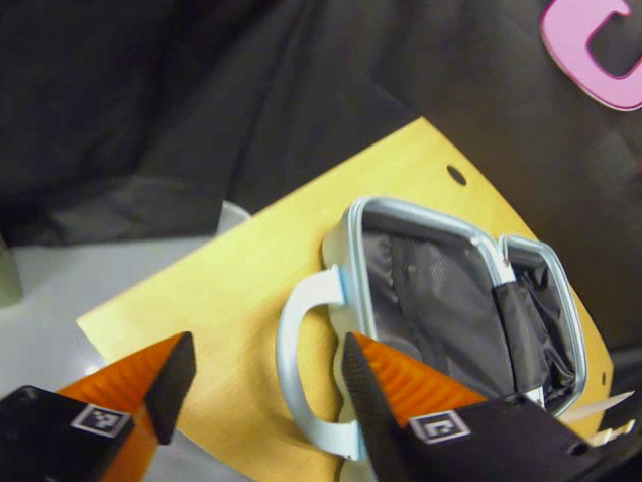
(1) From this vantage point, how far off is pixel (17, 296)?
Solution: The image puts pixel (17, 296) at a depth of 51.0 cm.
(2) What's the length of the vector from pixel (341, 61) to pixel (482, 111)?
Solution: The distance of pixel (341, 61) from pixel (482, 111) is about 34.9 cm.
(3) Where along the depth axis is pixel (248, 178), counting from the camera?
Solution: Pixel (248, 178) is at a depth of 101.3 cm.
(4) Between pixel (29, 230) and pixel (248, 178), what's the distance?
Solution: The segment joining pixel (29, 230) and pixel (248, 178) has a length of 69.5 cm.
